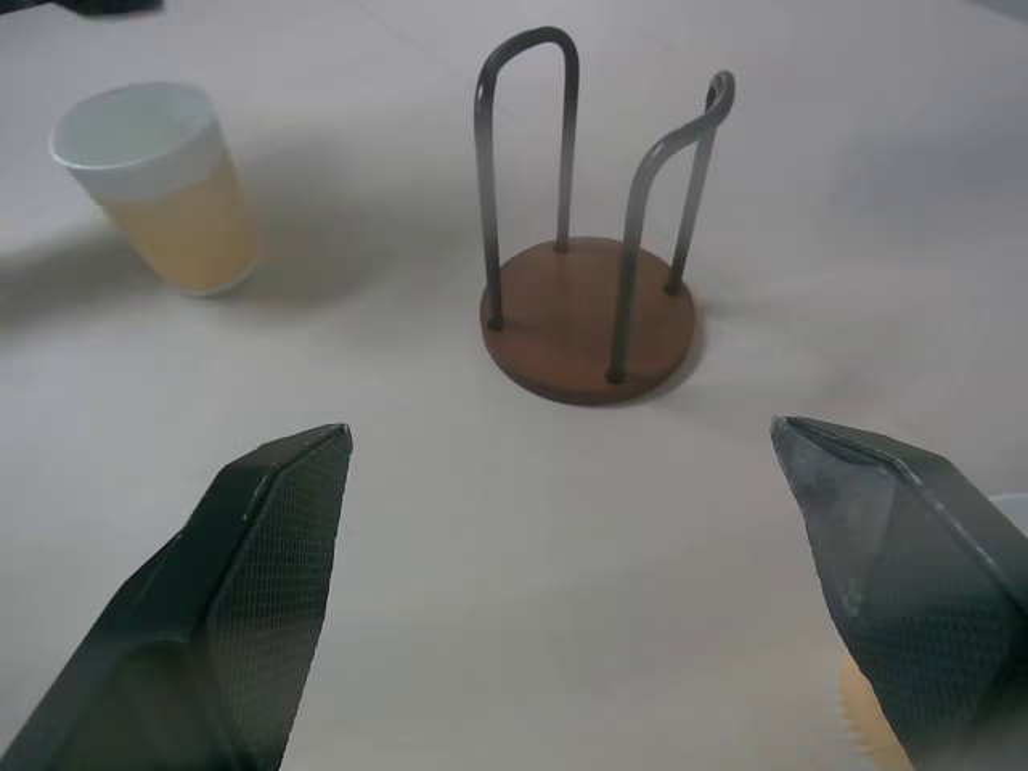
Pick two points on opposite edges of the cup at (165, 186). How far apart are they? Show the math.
Physical size: about 6.6 cm
Edge pixels: (120, 227), (222, 136)
Apparent size = sqrt((222 - 120)^2 + (227 - 136)^2) = 137 px
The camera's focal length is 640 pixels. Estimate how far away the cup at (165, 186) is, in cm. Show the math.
Distance = focal length * physical size / apparent size = 640 * 6.6 / 137 = 30.8 cm
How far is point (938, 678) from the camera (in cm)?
6.5
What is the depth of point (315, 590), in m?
0.083
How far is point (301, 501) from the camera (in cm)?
7.9
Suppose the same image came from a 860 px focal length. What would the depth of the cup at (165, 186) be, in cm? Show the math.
Distance = focal length * physical size / apparent size = 860 * 6.6 / 137 = 41.4 cm
